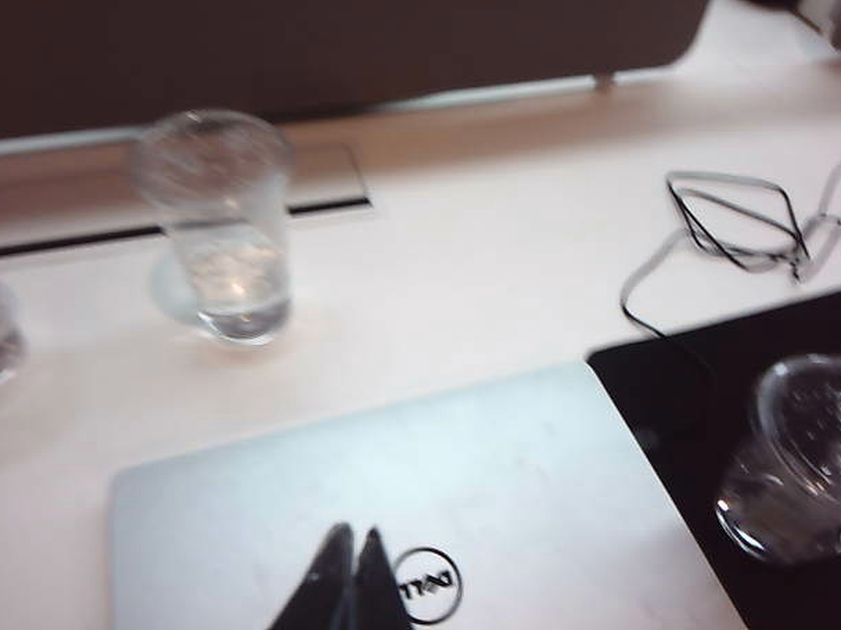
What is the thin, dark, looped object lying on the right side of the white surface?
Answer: It is a thin cable or cord.
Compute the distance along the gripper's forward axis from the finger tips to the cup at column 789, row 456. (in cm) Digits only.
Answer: 17.8
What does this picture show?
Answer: A blurry view of a white desk with a silver Dell laptop, clear cups, a thin dark cable and a black mat, with dark gripper fingertips at the bottom edge.
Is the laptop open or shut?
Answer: The laptop is shut.
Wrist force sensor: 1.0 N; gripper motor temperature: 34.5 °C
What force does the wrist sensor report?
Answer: The wrist force sensor reports 1.0 N.
